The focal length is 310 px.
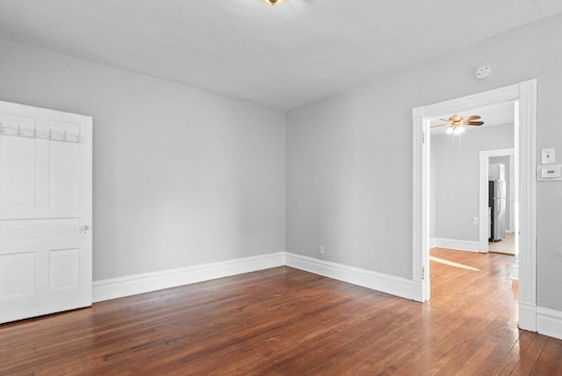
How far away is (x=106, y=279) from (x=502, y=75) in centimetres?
488

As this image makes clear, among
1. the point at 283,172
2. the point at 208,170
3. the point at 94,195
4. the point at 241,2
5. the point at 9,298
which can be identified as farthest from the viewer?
the point at 283,172

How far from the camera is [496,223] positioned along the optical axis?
27.4 feet

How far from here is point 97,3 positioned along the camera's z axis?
104 inches

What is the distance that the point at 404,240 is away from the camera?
3780 millimetres

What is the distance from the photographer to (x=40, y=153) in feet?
10.7

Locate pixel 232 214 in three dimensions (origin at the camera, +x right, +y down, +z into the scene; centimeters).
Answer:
(-77, 42, 496)

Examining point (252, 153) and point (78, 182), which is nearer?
point (78, 182)

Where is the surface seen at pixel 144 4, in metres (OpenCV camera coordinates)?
(-1.14, -1.53, 2.65)

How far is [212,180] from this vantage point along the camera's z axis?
4753mm

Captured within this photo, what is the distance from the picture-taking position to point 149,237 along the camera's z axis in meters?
4.11

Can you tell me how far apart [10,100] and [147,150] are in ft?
4.61

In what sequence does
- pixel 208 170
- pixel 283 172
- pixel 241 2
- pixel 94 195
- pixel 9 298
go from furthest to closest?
pixel 283 172
pixel 208 170
pixel 94 195
pixel 9 298
pixel 241 2

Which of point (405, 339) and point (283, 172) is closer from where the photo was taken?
point (405, 339)

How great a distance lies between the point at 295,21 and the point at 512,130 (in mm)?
5992

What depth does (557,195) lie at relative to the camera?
2.68 metres

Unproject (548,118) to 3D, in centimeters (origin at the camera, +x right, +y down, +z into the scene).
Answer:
(240, -62, 274)

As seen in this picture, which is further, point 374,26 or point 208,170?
point 208,170

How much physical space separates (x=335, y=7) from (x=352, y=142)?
6.85ft

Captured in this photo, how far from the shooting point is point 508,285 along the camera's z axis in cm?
416

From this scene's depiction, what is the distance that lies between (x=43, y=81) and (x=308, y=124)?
11.6 ft

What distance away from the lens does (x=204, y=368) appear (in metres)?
2.24

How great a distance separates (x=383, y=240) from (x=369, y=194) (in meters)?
0.64
